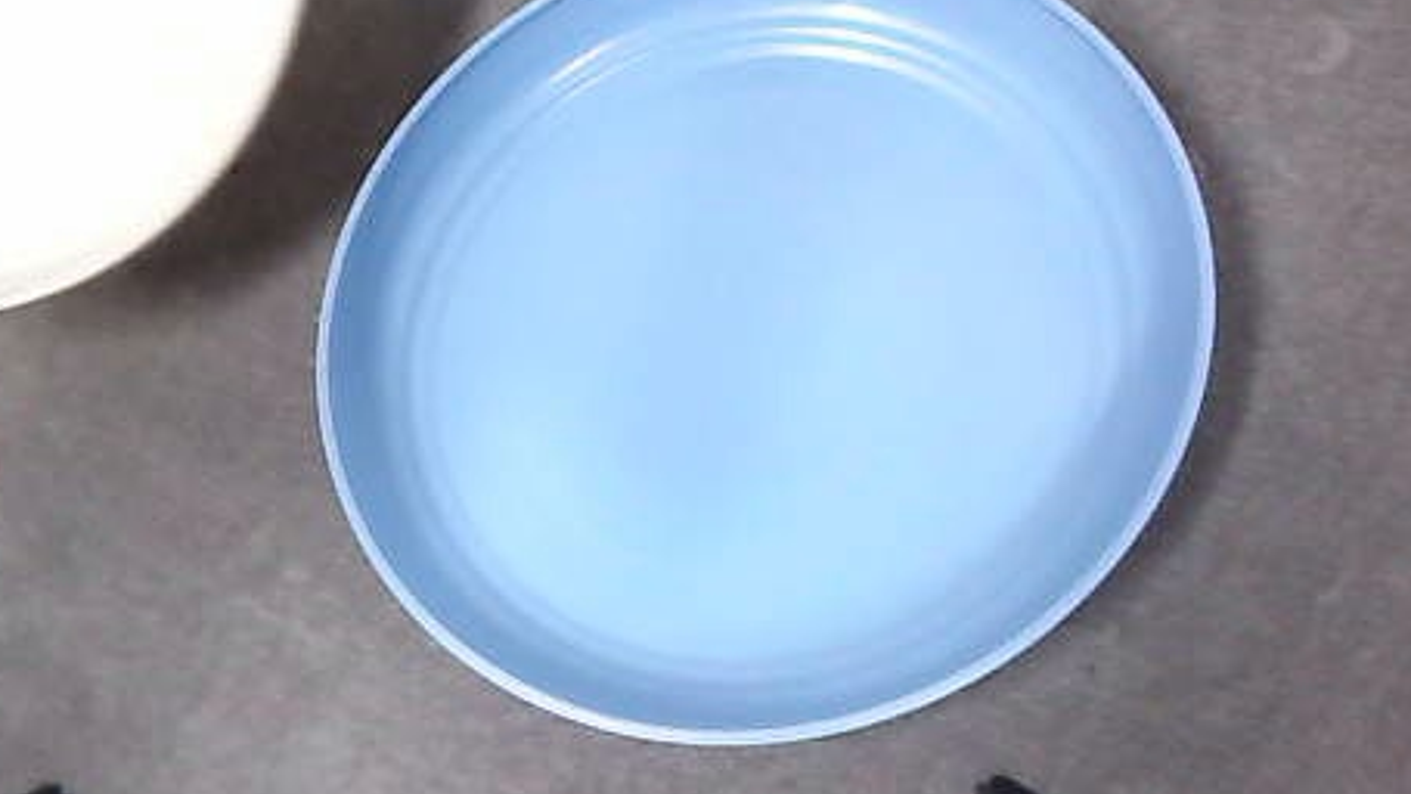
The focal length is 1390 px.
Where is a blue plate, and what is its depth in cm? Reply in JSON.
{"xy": [770, 308], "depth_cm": 33.6}
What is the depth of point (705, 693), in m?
0.30
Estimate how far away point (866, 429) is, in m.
0.32
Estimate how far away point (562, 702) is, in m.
0.30
